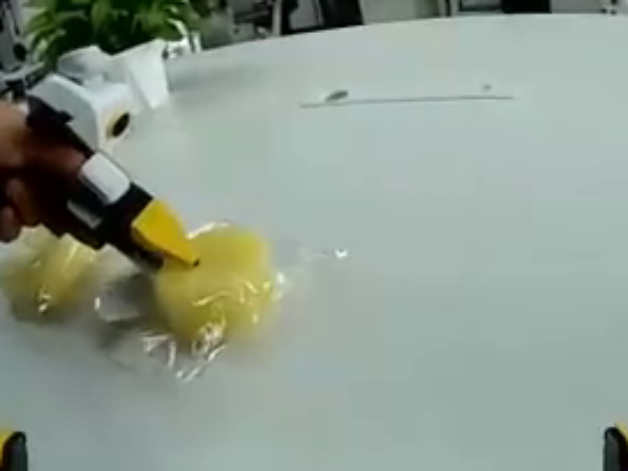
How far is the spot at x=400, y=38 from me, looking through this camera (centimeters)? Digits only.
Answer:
96.4
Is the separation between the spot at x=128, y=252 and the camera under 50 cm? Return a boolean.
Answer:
True
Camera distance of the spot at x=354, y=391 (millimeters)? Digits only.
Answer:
245
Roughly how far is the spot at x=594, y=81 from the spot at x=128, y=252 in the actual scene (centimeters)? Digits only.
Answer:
58.4
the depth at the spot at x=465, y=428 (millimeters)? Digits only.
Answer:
208
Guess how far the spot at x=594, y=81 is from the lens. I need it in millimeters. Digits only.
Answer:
541
